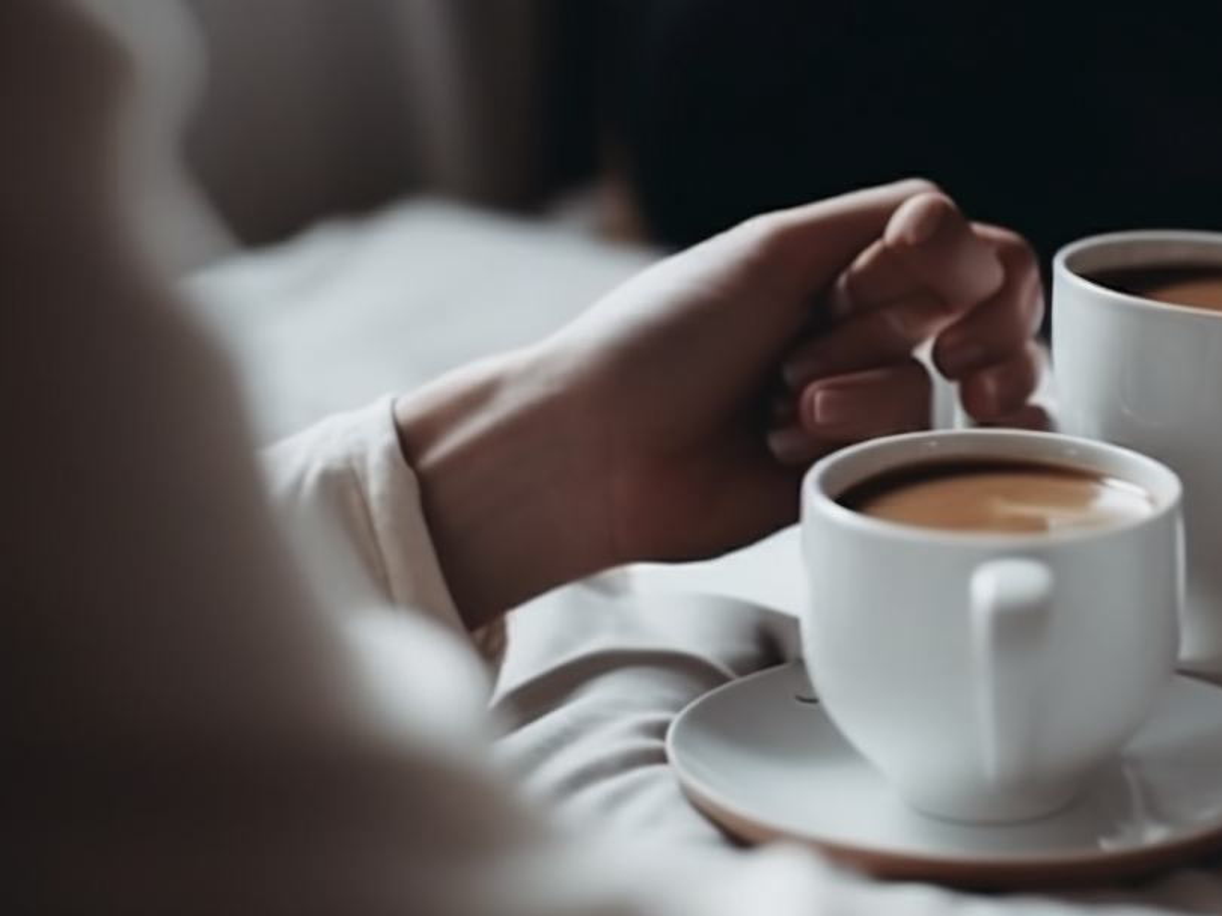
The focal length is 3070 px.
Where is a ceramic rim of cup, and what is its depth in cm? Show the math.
Position in the image: (996, 451)
Edge pixels: (802, 485), (1180, 482)
Size in pixels = √((1180 − 802)² + (485 − 482)²) = 378 px
Actual size ≈ 8.6 cm
Depth = focal length × actual size ÷ size in pixels = 3070 × 8.6 ÷ 378 = 69.8 cm
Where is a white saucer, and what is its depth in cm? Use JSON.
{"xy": [877, 835], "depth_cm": 65.8}
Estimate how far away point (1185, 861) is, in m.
0.67
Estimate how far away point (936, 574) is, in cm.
63.1
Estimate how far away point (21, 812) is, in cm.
46.8
